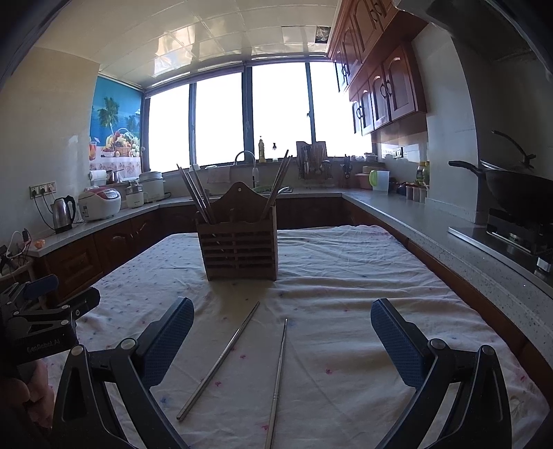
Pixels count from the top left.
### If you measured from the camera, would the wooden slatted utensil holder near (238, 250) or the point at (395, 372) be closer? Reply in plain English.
Looking at the wooden slatted utensil holder near (238, 250) and the point at (395, 372), what sits nearer the lens is the point at (395, 372).

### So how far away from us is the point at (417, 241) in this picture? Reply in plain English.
In camera coordinates, the point at (417, 241) has a depth of 45.0 cm.

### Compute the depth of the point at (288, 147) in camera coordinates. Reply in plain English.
The distance between the lens and the point at (288, 147) is 200.1 cm.

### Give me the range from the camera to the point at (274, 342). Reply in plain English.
The camera is separated from the point at (274, 342) by 23.7 cm.

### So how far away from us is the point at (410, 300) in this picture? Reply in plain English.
The point at (410, 300) is at a depth of 27.7 cm.

